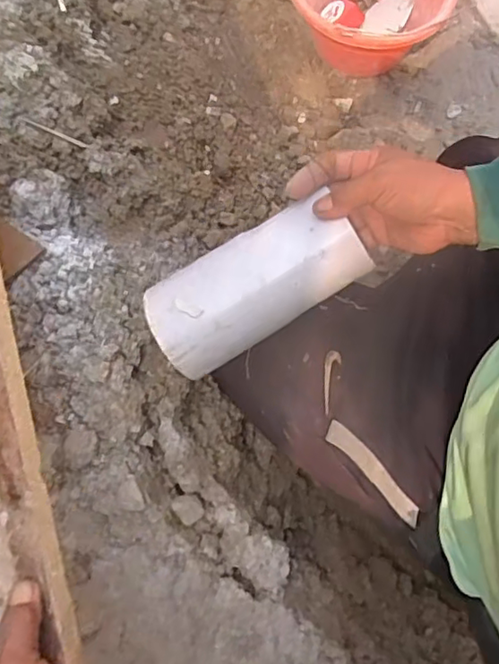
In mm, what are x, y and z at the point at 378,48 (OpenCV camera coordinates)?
(178, -392, 747)

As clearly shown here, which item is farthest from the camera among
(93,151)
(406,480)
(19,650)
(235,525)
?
(93,151)

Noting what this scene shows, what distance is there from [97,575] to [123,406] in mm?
159

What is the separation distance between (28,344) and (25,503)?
205 millimetres

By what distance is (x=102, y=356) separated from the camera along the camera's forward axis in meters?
0.637

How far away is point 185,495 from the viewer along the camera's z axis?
25.08 inches

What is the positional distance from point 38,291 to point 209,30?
52.6 centimetres

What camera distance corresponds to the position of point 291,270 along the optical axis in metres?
0.498

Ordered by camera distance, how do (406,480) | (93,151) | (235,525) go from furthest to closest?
(93,151) → (235,525) → (406,480)

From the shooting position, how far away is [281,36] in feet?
2.985

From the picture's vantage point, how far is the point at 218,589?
0.631m

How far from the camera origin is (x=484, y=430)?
0.432m

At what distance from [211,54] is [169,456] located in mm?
608

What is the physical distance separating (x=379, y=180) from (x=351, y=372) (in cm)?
19.8

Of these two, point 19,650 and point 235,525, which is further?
point 235,525

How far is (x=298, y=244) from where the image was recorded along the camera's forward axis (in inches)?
19.30

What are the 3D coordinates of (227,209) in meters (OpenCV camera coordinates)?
(-0.030, -0.174, 0.810)

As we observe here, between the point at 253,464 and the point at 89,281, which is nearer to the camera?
the point at 89,281

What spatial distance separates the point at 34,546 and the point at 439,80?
0.818 m

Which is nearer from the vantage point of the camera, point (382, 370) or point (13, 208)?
point (382, 370)

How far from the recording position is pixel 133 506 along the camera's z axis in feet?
2.059

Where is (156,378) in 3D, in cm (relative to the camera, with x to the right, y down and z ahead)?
(-9.7, 4.4, 67.0)

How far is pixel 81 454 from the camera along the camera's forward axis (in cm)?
63.2
